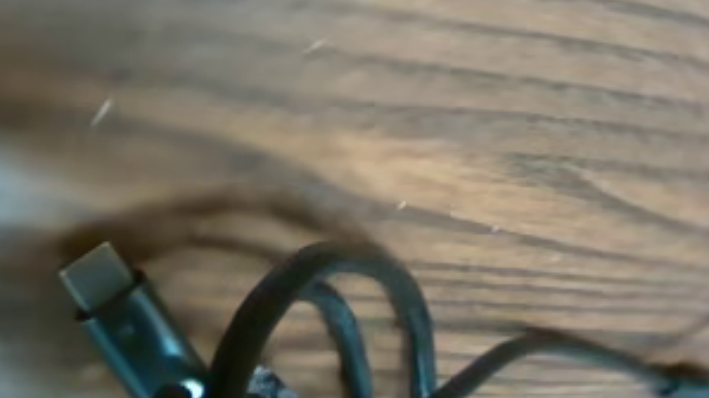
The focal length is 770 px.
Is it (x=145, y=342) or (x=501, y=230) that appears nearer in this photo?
(x=145, y=342)

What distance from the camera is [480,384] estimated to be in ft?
0.56

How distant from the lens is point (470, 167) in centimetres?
13.1

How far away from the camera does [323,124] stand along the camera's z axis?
110 millimetres

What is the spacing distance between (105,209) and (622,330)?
0.14 meters

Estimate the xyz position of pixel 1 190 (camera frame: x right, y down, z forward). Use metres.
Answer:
(-0.044, -0.001, 0.090)

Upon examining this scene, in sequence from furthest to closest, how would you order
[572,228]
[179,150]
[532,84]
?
1. [572,228]
2. [532,84]
3. [179,150]

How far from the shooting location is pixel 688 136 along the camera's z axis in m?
0.16

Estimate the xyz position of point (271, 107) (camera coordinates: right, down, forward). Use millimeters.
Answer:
(-11, -12, 103)

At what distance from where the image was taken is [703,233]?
18.1 centimetres

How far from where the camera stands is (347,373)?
14.8 centimetres

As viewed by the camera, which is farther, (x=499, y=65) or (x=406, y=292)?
(x=406, y=292)

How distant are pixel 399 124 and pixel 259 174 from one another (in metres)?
0.02

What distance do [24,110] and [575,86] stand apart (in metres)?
0.09

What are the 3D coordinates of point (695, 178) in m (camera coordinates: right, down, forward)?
(0.067, -0.004, 0.166)

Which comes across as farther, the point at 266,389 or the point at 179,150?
the point at 266,389

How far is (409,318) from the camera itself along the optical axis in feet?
0.48

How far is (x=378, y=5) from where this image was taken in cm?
10.2

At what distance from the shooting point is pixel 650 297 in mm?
188

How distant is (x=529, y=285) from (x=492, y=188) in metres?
0.03

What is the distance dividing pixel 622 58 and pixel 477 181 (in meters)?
0.03

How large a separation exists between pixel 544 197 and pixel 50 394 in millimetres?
91

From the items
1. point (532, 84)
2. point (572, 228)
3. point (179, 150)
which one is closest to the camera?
point (179, 150)
